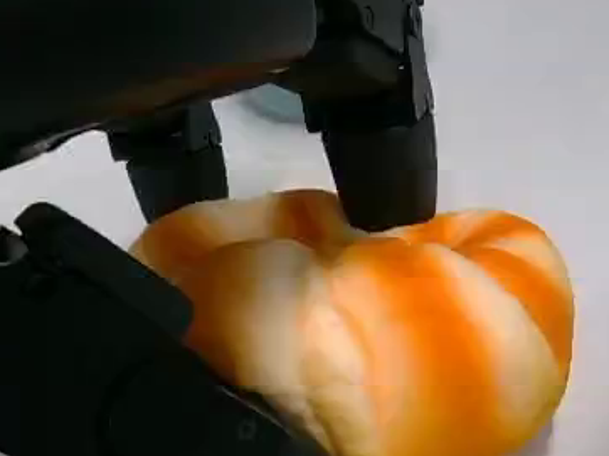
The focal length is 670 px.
> How far is the spot at pixel [466, 7] from me, looking through this camera (cm)? Roughly is fine.
31 centimeters
> In this picture, how far from the camera is the spot at pixel [552, 110] (cm)? Roughly is fine.
25 centimeters
> Estimate the camera's range to the spot at pixel [365, 382]. Give it in cm. Roughly is fine.
11 centimeters
> Which is farther away in this picture, the spot at pixel [450, 96] or the spot at pixel [601, 347]?
the spot at pixel [450, 96]
> hey which is further back, the spot at pixel [599, 308] or the spot at pixel [455, 113]
the spot at pixel [455, 113]
